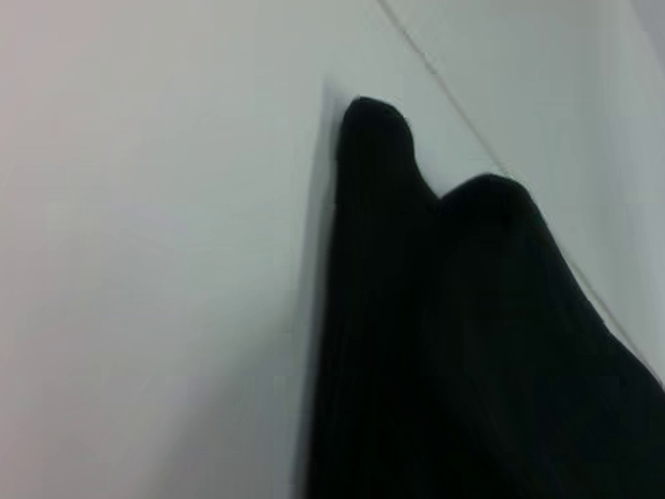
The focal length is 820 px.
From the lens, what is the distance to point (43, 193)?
0.505ft

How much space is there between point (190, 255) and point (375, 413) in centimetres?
6.8

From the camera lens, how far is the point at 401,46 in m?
0.325

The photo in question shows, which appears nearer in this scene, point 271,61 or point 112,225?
point 112,225

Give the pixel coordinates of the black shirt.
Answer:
(468,390)

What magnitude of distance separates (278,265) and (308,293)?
0.042 feet

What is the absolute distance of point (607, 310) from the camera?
1.502 ft

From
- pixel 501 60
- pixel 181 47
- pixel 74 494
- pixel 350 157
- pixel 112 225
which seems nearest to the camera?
pixel 74 494

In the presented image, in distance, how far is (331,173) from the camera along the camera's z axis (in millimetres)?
247

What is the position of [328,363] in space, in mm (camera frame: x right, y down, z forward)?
(-1, 29, 209)

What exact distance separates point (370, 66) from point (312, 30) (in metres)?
0.035

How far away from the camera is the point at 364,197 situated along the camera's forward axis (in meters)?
0.245

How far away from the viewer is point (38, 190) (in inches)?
6.03

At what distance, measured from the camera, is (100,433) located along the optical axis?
0.147 m

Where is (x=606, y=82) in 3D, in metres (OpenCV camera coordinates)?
(0.217, -0.132, 0.655)

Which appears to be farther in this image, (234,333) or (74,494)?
(234,333)

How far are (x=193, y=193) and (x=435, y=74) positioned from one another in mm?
184

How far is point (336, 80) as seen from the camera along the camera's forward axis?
0.882ft
